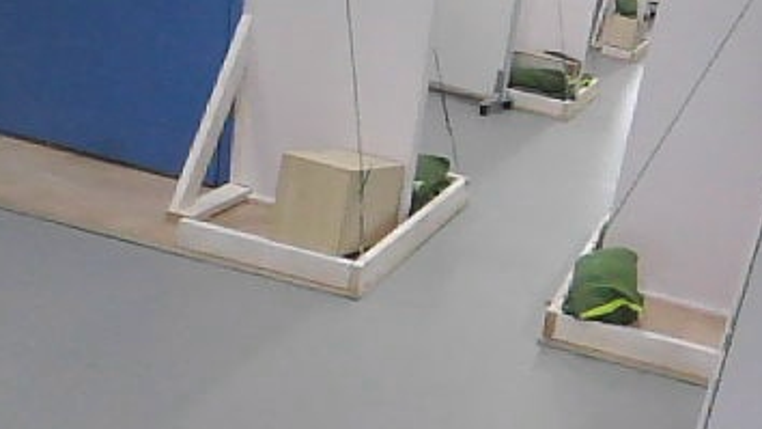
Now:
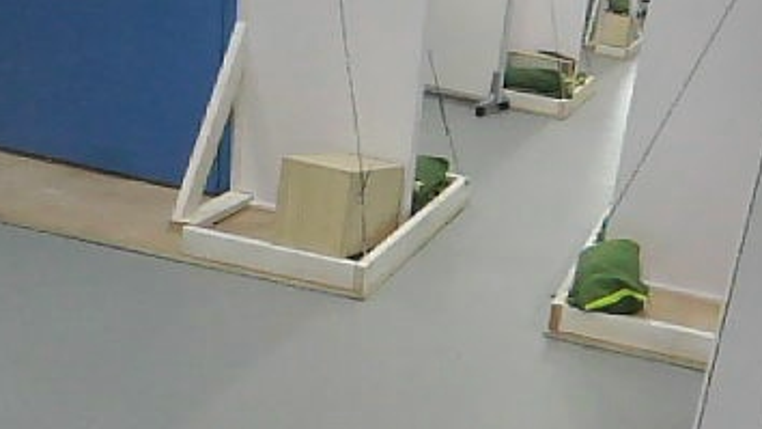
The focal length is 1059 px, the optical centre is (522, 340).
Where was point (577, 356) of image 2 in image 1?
[571, 365]
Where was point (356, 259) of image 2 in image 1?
[352, 258]
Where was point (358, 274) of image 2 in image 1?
[354, 273]
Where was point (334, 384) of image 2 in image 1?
[326, 385]
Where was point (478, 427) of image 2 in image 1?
out of view
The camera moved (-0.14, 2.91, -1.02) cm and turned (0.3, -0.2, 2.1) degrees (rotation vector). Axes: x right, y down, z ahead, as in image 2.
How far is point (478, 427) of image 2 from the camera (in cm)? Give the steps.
Same point in image 1: out of view, so can't triangulate
Estimated depth ≈ 230.7 cm
